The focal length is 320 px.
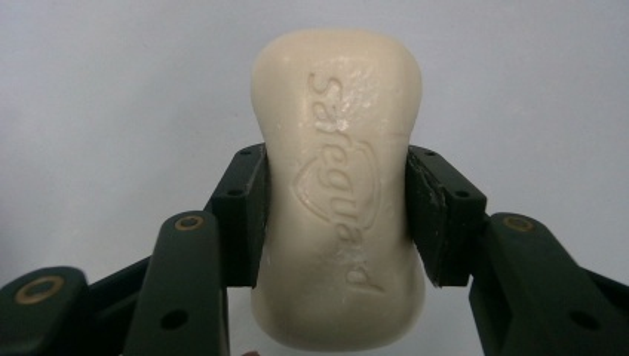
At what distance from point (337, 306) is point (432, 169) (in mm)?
44

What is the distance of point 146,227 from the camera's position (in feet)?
0.474

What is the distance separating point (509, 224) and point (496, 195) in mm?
92

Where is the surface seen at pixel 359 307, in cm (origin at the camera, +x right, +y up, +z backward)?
(1.2, -3.4, -8.4)

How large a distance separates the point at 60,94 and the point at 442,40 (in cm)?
18.7

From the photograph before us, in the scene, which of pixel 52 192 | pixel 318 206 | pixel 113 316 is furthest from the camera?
pixel 52 192

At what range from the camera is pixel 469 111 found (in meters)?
0.158

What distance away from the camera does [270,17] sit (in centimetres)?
15.8

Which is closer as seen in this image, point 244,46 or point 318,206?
point 318,206

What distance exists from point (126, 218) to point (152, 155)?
0.101 feet

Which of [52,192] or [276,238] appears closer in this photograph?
[276,238]

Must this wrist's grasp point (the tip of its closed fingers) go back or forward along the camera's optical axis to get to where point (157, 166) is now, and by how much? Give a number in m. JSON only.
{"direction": "forward", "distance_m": 0.040}

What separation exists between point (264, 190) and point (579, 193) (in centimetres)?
15.7

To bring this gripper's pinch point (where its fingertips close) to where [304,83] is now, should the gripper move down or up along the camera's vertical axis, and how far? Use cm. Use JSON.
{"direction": "up", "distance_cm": 2.0}

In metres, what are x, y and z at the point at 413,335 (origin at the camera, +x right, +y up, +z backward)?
(0.044, -0.070, -0.143)

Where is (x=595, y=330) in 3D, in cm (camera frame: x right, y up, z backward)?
(4.1, -2.2, -4.7)

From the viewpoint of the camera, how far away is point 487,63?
16.1 centimetres

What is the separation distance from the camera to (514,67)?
16.2 centimetres

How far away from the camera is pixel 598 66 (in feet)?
0.537

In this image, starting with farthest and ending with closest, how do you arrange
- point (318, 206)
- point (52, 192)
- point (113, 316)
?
point (52, 192) > point (318, 206) > point (113, 316)

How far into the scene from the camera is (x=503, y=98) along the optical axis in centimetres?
16.0

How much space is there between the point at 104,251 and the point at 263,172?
0.100 m

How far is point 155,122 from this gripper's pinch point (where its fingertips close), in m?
0.093

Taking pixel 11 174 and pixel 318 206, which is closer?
pixel 318 206

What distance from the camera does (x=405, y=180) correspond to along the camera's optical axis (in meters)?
0.096

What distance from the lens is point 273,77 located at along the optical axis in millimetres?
86

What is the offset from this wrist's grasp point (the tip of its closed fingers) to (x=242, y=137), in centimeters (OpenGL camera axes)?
(-3.9, 1.5, -4.3)
